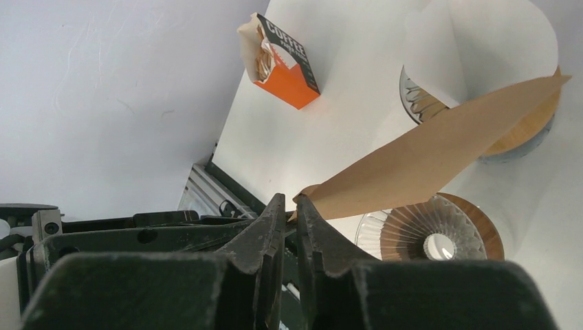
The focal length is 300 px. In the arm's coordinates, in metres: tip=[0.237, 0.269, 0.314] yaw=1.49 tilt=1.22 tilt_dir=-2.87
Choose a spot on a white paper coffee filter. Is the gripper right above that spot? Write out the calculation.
White paper coffee filter: pixel (480, 42)
Going straight down, the gripper lands at: (329, 201)
Error right in the image ≈ 0.068 m
Error up in the image ≈ 0.134 m
Image right, in the arm's axes = (cos(yaw), sin(yaw)) = (cos(1.49), sin(1.49)) = (0.081, 0.997)
Image up, in the arm's axes = (-sin(yaw), cos(yaw)) = (-0.997, 0.081)
Move = error right × image right + error up × image up = 0.068 × (0.081, 0.997) + 0.134 × (-0.997, 0.081) = (-0.128, 0.079) m
New position = tip + move = (0.237, 0.269) + (-0.128, 0.079) = (0.109, 0.348) m
Distance to move = √((-0.128)² + 0.079²) = 0.150 m
Lined up (within 0.02 m)? 0.150 ≥ 0.02, so no
